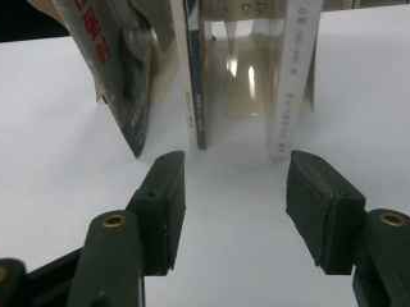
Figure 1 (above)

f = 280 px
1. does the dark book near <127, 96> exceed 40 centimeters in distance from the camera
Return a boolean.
false
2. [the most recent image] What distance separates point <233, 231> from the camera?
20.6 centimeters
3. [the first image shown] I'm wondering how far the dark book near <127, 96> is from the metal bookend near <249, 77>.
13.6 centimeters
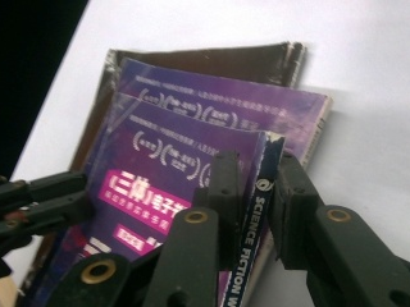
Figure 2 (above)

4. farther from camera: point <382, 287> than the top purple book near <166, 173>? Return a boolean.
false
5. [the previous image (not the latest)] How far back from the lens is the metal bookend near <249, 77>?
30.7 centimeters
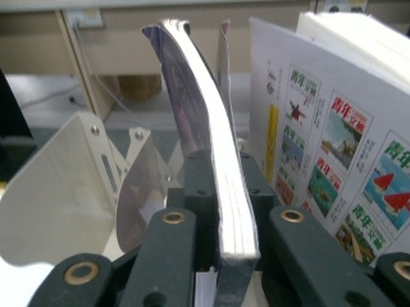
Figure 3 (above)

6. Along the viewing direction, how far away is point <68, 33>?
136.3 centimeters
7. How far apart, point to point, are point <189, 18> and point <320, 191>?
132.0 centimeters
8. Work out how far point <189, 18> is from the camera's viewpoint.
129.5 centimeters
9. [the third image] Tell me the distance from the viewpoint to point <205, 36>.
134.9 centimeters
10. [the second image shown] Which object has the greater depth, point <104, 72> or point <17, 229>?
point <104, 72>
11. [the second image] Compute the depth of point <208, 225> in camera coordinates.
6.6 centimeters
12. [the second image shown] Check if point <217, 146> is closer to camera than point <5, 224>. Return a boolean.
true
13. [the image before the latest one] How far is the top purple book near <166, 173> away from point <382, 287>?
14.8 centimeters
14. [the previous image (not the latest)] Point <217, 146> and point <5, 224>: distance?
14.8 centimeters
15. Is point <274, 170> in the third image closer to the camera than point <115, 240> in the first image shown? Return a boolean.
false
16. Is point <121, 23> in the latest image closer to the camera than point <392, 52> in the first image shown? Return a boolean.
false
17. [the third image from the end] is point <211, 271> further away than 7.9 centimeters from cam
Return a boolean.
true
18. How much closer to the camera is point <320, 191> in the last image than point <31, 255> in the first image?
7.5 centimeters
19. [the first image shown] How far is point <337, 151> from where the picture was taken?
22.9 centimeters
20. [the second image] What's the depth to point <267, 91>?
15.5 centimeters
